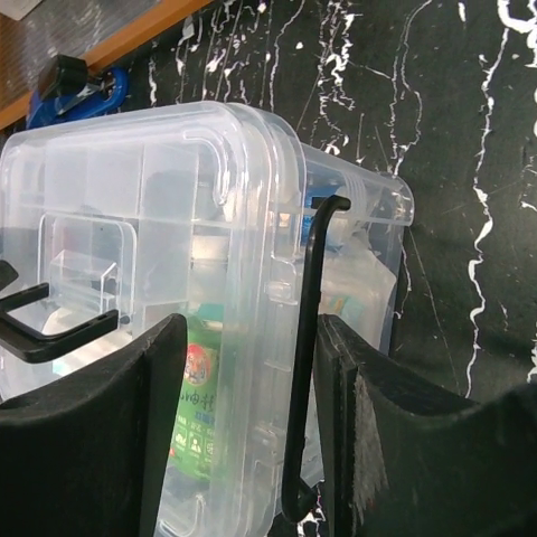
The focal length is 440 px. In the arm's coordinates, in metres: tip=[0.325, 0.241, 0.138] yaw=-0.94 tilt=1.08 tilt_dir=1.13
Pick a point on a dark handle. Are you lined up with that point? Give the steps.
Dark handle: at (35, 347)
Going straight down, the gripper lands at: (249, 322)
Error right in the picture ≈ -0.070 m
Error up in the picture ≈ -0.011 m
Picture right, in the arm's axes = (cos(yaw), sin(yaw)) = (cos(-0.94), sin(-0.94)) = (0.590, -0.808)
Picture up, in the arm's axes = (-sin(yaw), cos(yaw)) = (0.808, 0.590)
Move = error right · picture right + error up · picture up = -0.070 · (0.590, -0.808) + (-0.011) · (0.808, 0.590) = (-0.050, 0.050) m
Target = tip + move = (0.325, 0.241) + (-0.050, 0.050) = (0.275, 0.291) m
Length of the move = √((-0.050)² + 0.050²) = 0.071 m
Lined up (within 0.02 m)? 0.071 ≥ 0.02, so no
